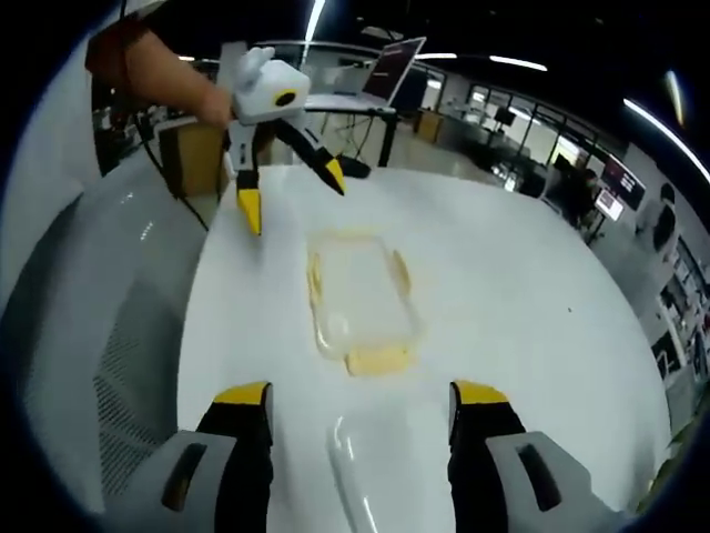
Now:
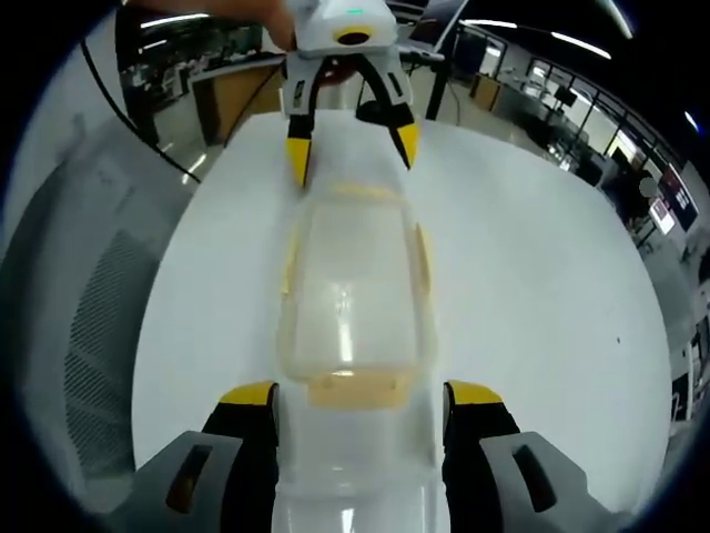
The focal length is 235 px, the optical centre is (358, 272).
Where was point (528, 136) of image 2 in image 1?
[472, 161]
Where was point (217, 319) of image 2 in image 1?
[261, 330]
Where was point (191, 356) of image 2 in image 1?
[241, 363]
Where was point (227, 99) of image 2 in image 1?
[191, 150]
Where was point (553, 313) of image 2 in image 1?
[504, 298]
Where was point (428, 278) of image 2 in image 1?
[408, 285]
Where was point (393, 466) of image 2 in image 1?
[419, 413]
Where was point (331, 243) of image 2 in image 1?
[335, 269]
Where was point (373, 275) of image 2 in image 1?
[370, 288]
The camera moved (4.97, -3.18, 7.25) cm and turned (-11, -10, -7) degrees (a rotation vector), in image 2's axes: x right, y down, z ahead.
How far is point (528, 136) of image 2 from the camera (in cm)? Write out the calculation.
Match in image 1: (472, 161)
Lens distortion: too large to triangulate
Depth by eye ≈ 282.7 cm
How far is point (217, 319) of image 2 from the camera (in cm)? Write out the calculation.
Match in image 1: (261, 330)
Lens distortion: too large to triangulate
Depth by eye ≈ 15.8 cm
